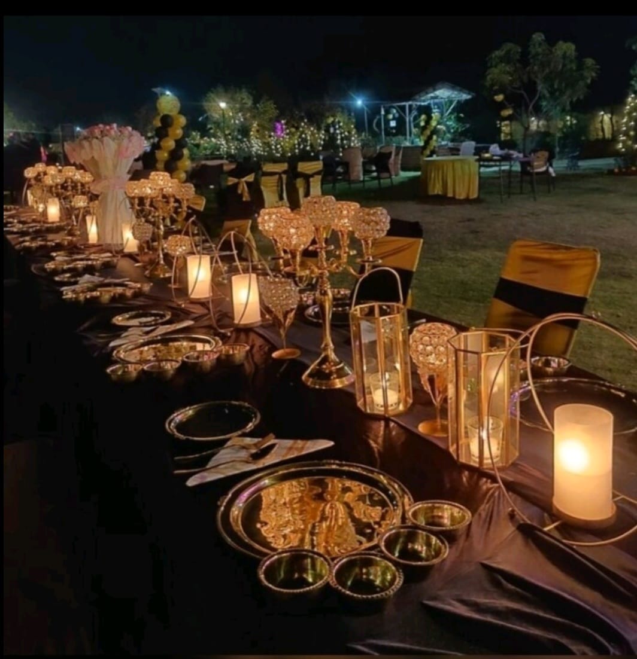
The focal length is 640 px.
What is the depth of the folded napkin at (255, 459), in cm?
99.9
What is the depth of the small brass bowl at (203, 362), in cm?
146.6
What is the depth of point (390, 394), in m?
1.14
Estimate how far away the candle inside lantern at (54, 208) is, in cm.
446.9
